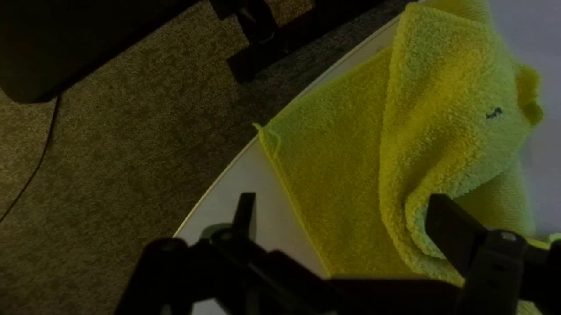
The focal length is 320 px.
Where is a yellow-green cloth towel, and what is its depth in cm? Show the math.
Position in the image: (412, 129)
Endpoints: (305, 229), (537, 75)
Size in the image = sqrt((537 - 305)**2 + (229 - 75)**2) = 278 px
Real size ~ 17.4 cm
Distance from the camera = focal length * real size / size in the image = 320 * 17.4 / 278 = 20.0 cm
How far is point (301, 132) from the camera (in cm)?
22.7
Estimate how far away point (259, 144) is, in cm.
23.5
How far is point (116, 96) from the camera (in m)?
1.070
